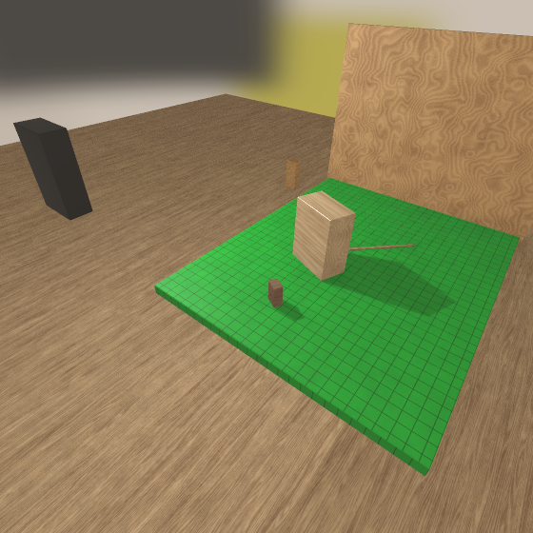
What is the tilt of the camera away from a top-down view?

~52°

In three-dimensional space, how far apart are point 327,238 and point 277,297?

~0.189 metres

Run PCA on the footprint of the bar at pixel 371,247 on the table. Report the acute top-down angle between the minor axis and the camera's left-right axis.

~81°

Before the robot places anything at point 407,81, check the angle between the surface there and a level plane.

~90°

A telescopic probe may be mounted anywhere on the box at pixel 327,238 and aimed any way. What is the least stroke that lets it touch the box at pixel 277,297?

~0.136 metres

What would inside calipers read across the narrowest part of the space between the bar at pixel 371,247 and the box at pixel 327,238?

~0.010 metres

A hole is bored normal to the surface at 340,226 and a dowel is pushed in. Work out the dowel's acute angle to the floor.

~0°

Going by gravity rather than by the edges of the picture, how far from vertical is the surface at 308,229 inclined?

~0°

